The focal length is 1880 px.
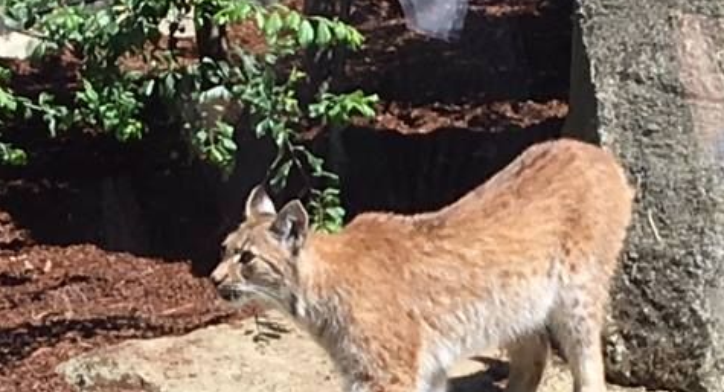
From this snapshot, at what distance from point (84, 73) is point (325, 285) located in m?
1.58

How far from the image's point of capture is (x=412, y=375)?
6160 millimetres

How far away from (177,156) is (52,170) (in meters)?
0.65

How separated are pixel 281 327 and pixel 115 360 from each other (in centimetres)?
72

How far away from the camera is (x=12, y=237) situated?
29.1 feet

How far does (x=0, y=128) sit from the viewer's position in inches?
381

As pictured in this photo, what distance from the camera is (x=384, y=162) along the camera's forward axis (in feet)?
30.5

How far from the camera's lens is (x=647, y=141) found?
6685 millimetres

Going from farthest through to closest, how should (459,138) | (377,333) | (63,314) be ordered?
(459,138), (63,314), (377,333)

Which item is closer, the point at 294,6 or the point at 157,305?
the point at 157,305

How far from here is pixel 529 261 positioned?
20.7ft

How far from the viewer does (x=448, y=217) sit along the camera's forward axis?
6.39 meters

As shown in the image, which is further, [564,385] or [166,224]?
[166,224]

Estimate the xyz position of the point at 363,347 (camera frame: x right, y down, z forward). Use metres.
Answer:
(0.00, 0.49, 6.14)

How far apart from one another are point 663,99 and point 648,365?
95 cm

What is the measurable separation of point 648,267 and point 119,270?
2.75 metres

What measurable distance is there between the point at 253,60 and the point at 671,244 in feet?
5.72

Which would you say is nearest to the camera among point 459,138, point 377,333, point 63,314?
point 377,333

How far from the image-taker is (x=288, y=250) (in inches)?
245

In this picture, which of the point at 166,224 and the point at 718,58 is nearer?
the point at 718,58

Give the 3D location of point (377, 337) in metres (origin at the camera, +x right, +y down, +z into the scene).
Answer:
(0.05, 0.46, 6.14)

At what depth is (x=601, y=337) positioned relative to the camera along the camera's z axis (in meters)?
6.68

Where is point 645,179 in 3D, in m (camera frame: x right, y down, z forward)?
(1.01, -0.06, 6.69)
